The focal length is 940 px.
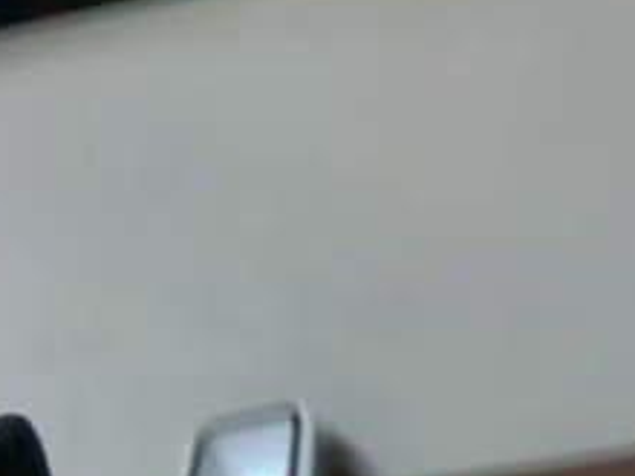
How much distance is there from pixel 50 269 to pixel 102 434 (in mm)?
129

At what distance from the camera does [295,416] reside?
660 mm

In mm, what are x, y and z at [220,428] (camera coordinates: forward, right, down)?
(711, -64, 134)

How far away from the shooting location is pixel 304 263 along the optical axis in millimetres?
667

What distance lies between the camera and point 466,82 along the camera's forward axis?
60.2 cm

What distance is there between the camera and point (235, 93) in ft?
2.122

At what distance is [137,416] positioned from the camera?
2.417 feet

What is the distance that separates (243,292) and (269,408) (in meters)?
0.087

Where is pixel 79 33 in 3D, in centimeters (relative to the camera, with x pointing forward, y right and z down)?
(66.6, -15.7, -14.0)

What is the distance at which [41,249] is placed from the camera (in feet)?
2.357

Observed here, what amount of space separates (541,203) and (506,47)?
0.106 meters

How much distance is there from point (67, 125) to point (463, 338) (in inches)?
12.18

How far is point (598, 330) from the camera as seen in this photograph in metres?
0.623

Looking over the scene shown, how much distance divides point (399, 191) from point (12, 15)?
0.330 m

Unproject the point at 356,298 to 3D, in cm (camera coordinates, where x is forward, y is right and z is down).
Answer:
(66.4, 3.0, 4.1)

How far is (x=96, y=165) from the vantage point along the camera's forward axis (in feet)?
2.260

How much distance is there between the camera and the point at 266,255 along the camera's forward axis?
67.3cm
